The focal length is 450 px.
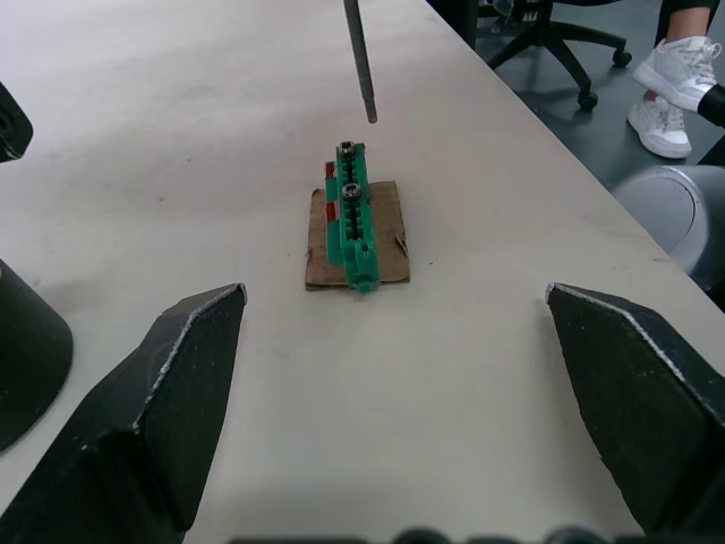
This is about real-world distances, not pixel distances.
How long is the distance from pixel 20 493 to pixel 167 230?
0.319 ft

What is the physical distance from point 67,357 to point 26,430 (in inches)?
0.71

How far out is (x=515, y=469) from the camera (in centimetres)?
8.2

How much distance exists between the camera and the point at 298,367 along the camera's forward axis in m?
0.10

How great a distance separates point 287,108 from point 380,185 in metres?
0.07

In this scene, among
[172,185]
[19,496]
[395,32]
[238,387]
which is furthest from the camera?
[395,32]

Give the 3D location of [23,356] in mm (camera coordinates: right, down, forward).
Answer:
(-75, 19, 98)

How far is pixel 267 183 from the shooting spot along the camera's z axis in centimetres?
15.1

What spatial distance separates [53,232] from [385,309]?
0.11m

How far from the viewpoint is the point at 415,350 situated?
0.10 meters

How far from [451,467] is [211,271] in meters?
0.08

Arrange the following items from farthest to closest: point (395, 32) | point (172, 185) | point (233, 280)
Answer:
point (395, 32) > point (172, 185) > point (233, 280)

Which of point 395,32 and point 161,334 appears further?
point 395,32

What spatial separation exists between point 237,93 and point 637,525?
203mm

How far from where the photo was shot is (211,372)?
81 millimetres

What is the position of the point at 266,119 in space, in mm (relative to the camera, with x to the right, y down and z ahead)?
(-38, -61, 180)

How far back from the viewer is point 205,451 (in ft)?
0.26

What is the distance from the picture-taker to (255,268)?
0.12m

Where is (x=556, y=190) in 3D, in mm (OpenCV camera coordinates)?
(59, -24, 134)

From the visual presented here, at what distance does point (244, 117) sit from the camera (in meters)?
0.18

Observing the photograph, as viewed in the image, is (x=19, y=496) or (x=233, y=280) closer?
(x=19, y=496)

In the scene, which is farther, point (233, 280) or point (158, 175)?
point (158, 175)

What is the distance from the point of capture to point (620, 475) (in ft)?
0.24
